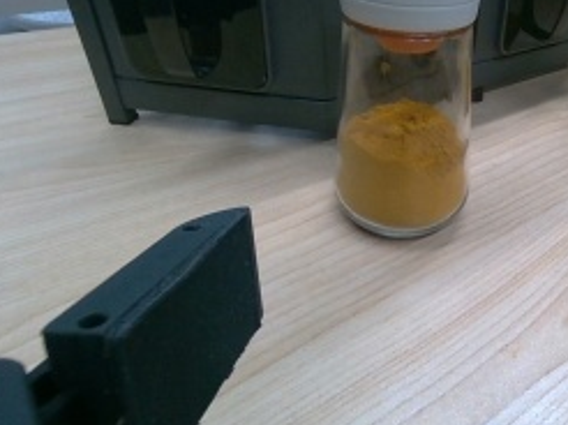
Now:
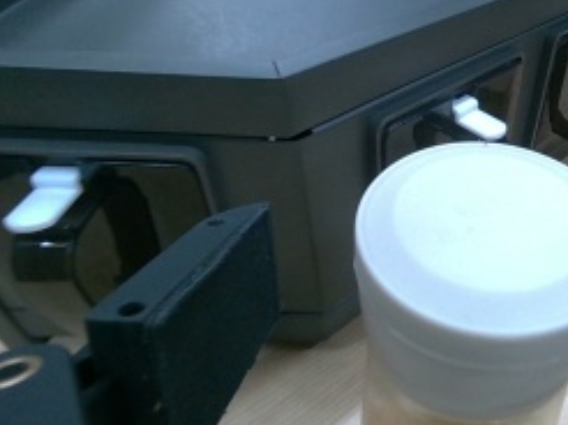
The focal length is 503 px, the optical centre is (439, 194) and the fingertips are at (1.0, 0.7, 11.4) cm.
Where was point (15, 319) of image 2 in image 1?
[118, 88]
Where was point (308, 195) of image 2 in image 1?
out of view
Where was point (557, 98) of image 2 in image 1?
[529, 12]
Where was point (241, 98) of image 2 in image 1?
out of view
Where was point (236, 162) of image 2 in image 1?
out of view
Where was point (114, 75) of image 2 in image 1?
out of view
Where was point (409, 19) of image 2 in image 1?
out of view
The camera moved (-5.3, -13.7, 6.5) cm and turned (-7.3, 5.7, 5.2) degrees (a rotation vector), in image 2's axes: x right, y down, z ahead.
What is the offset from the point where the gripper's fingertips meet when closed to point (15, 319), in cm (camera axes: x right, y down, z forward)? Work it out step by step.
Same point in image 1: (118, 88)
Lens distortion: small
Corrected for the turn = (118, 88) rotated by (7.3, -5.7, -5.2) degrees = (17, 44)
Disparity in y = 44 − 319 = -275 px
Pixels from centre = 44 − 194 = -150 px
Depth = (focal length × move down − pixels from centre × move ahead) ÷ disparity = (503 × (-13.7) − (-150) × 6.5) ÷ (-275) = (-6891.1 − (-975)) ÷ (-275) = -5916.1 ÷ (-275) = 21.5 cm
Right of the camera ≈ -18.3 cm
Down from the camera ≈ 5.4 cm
From the fingertips = (right, down, depth) − fingertips = (-18.3, 5.4, 21.5) − (1.0, 0.7, 11.4) = (-19.3, 4.7, 10.1) cm
Between the fingers? no
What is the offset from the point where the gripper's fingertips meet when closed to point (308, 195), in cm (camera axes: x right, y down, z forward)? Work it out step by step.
Same point in image 1: out of view, so can't triangulate
Depth by eye ≈ 17.1 cm
Right of the camera = (x − centre x) × depth ÷ focal length = (308 − 439) × 17.1 ÷ 503 = -4.5 cm
Down from the camera = (y − centre y) × depth ÷ focal length = (195 − 194) × 17.1 ÷ 503 = 0.0 cm
From the fingertips = (right, down, depth) − fingertips = (-4.5, 0.0, 17.1) − (1.0, 0.7, 11.4) = (-5.5, -0.7, 5.7) cm
Between the fingers? no
